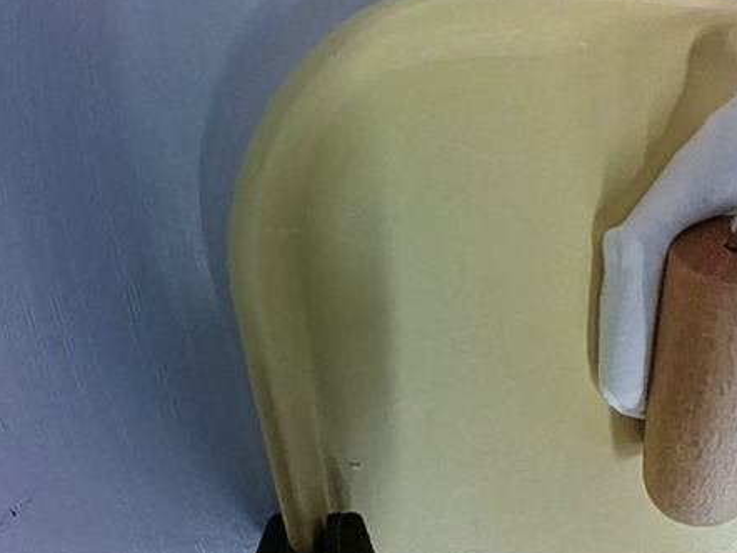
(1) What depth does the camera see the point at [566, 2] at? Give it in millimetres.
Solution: ~91mm.
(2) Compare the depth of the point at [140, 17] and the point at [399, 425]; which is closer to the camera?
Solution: The point at [140, 17].
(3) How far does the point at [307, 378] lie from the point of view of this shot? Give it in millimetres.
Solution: ~91mm.
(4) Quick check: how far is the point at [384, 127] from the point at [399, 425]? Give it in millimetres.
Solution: ~51mm.
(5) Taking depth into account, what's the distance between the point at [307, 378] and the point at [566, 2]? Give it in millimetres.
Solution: ~81mm.
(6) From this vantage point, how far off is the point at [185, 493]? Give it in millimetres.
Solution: ~90mm.
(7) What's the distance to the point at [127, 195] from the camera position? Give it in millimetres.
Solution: ~73mm.
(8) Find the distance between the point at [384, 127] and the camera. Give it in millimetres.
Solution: ~86mm.
